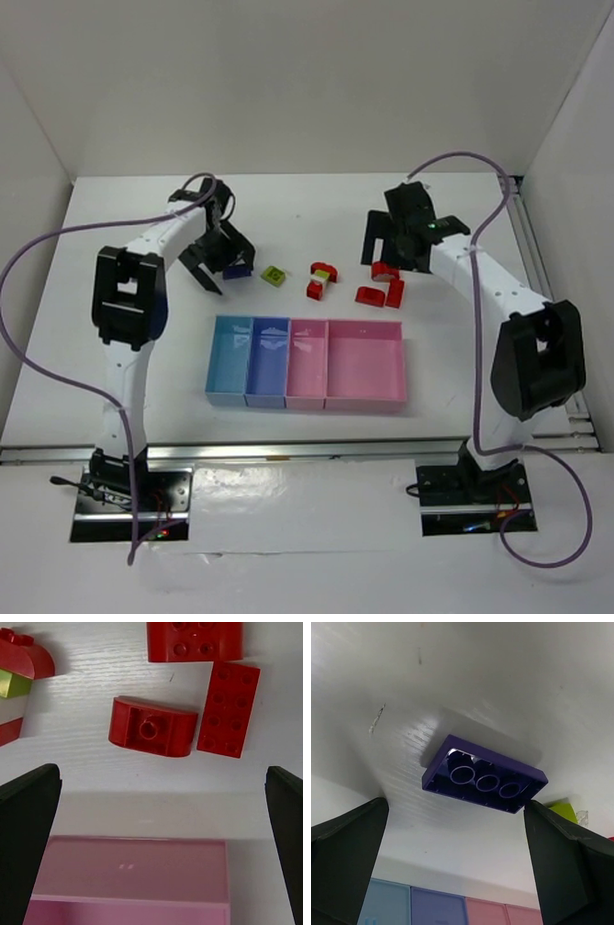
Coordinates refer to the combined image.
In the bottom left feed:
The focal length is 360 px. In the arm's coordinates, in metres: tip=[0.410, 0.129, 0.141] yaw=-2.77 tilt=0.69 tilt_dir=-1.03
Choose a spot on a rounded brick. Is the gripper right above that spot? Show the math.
Rounded brick: pixel (151, 726)
Where the gripper would land: (189, 726)
Gap right in the image ≈ -0.027 m
Gap up in the image ≈ -0.001 m
Image right, in the arm's axes = (cos(yaw), sin(yaw)) = (cos(-2.77), sin(-2.77)) = (-0.932, -0.363)
Image up, in the arm's axes = (-sin(yaw), cos(yaw)) = (0.363, -0.932)
Move = gap right * image right + gap up * image up = -0.027 * (-0.932, -0.363) + (-0.001) * (0.363, -0.932) = (0.025, 0.011) m
Goal = tip + move = (0.410, 0.129) + (0.025, 0.011) = (0.435, 0.140) m
Distance to move = sqrt(0.025^2 + 0.011^2) = 0.027 m
Lined up (within 0.02 m)? 0.027 >= 0.02, so no
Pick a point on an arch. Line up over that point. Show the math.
Arch: pixel (195, 634)
Where the gripper would land: (189, 726)
Gap right in the image ≈ 0.006 m
Gap up in the image ≈ 0.061 m
Image right, in the arm's axes = (cos(yaw), sin(yaw)) = (cos(-2.77), sin(-2.77)) = (-0.932, -0.363)
Image up, in the arm's axes = (-sin(yaw), cos(yaw)) = (0.363, -0.932)
Move = gap right * image right + gap up * image up = 0.006 * (-0.932, -0.363) + 0.061 * (0.363, -0.932) = (0.017, -0.059) m
Goal = tip + move = (0.410, 0.129) + (0.017, -0.059) = (0.427, 0.070) m
Distance to move = sqrt(0.017^2 + (-0.059)^2) = 0.061 m
Lined up before the move (within 0.02 m)? 0.061 >= 0.02, so no
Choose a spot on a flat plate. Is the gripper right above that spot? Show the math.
Flat plate: pixel (228, 709)
Where the gripper would land: (189, 726)
Gap right in the image ≈ 0.026 m
Gap up in the image ≈ 0.012 m
Image right, in the arm's axes = (cos(yaw), sin(yaw)) = (cos(-2.77), sin(-2.77)) = (-0.932, -0.363)
Image up, in the arm's axes = (-sin(yaw), cos(yaw)) = (0.363, -0.932)
Move = gap right * image right + gap up * image up = 0.026 * (-0.932, -0.363) + 0.012 * (0.363, -0.932) = (-0.020, -0.021) m
Goal = tip + move = (0.410, 0.129) + (-0.020, -0.021) = (0.390, 0.108) m
Distance to move = sqrt((-0.020)^2 + (-0.021)^2) = 0.029 m
Lined up (within 0.02 m)? 0.029 >= 0.02, so no
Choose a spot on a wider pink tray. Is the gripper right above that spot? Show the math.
Wider pink tray: pixel (130, 895)
Where the gripper would land: (189, 726)
Gap right in the image ≈ -0.031 m
Gap up in the image ≈ -0.099 m
Image right, in the arm's axes = (cos(yaw), sin(yaw)) = (cos(-2.77), sin(-2.77)) = (-0.932, -0.363)
Image up, in the arm's axes = (-sin(yaw), cos(yaw)) = (0.363, -0.932)
Move = gap right * image right + gap up * image up = -0.031 * (-0.932, -0.363) + (-0.099) * (0.363, -0.932) = (-0.007, 0.104) m
Goal = tip + move = (0.410, 0.129) + (-0.007, 0.104) = (0.403, 0.233) m
Distance to move = sqrt((-0.007)^2 + 0.104^2) = 0.104 m
Lined up (within 0.02 m)? 0.104 >= 0.02, so no
